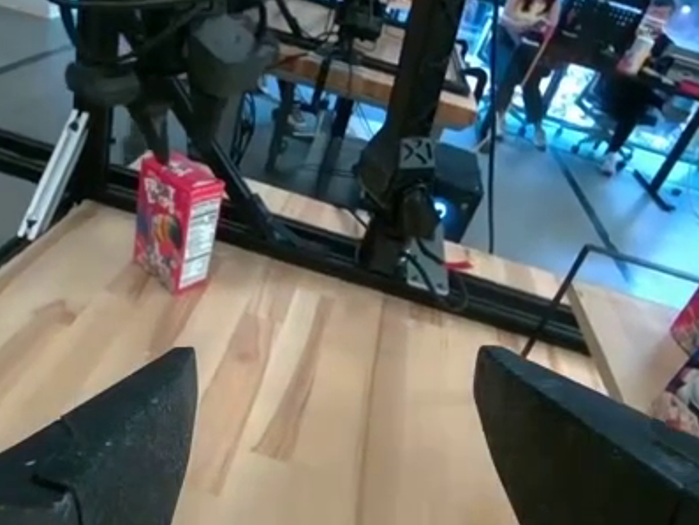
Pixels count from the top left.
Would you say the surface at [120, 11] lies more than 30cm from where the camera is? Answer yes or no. yes
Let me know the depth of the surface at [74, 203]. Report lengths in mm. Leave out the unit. 656
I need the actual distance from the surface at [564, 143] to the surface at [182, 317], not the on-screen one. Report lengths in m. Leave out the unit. 4.581
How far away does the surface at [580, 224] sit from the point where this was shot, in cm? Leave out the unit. 351.8
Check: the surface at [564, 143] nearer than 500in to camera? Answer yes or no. yes
